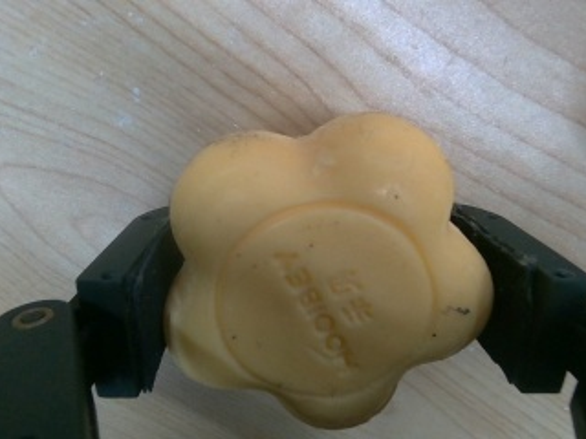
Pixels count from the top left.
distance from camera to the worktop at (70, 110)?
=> Its depth is about 9.1 cm.
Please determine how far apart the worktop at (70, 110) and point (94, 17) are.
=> approx 2.1 cm
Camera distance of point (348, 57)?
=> Maybe 8.8 cm.
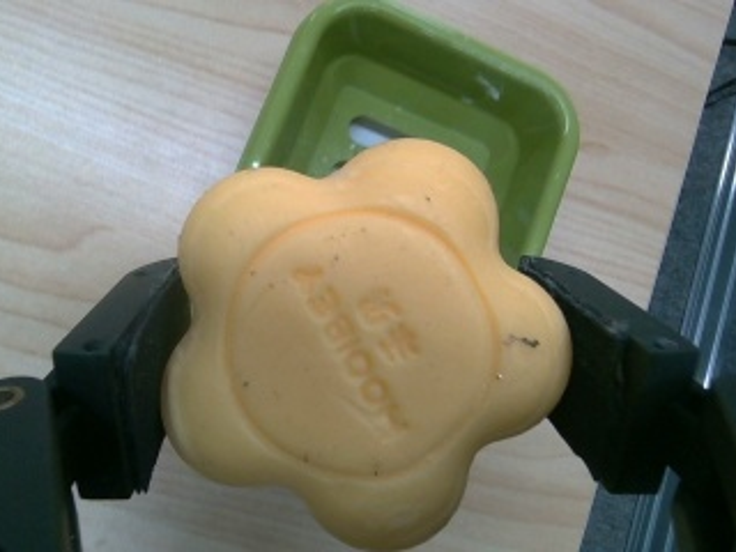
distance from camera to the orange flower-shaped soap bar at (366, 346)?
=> Its depth is about 6.6 cm.
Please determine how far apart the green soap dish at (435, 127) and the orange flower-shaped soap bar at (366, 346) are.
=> approx 12.9 cm
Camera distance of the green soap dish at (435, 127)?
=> Maybe 17.8 cm.
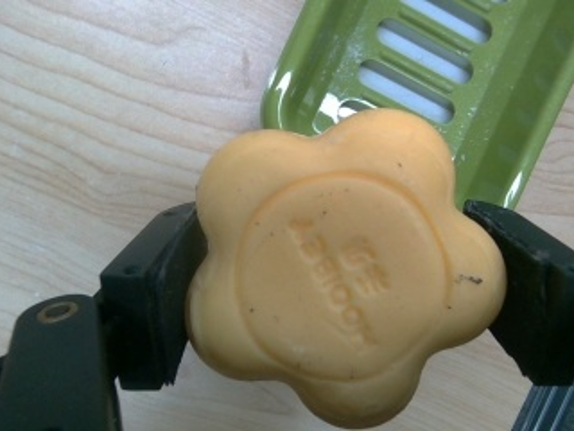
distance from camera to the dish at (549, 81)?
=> Its depth is about 13.6 cm.
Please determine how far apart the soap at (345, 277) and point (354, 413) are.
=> approx 2.5 cm
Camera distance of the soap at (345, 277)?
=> Maybe 6.4 cm.
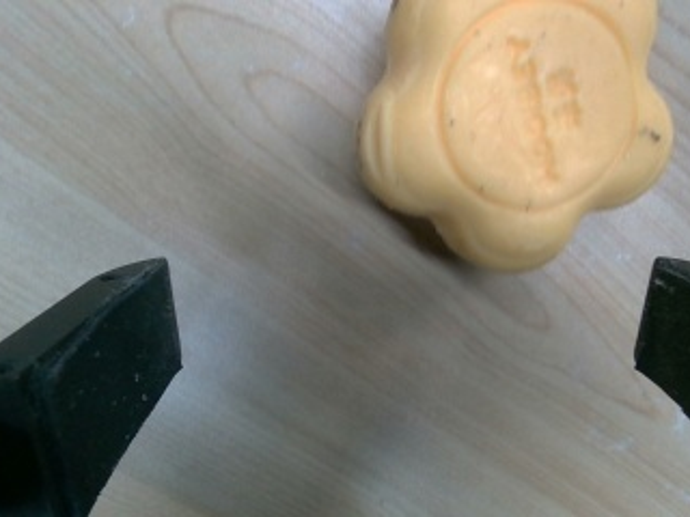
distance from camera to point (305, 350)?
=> Its depth is about 12.9 cm.
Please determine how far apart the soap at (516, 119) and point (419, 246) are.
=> approx 4.8 cm
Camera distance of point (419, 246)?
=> Maybe 12.4 cm.
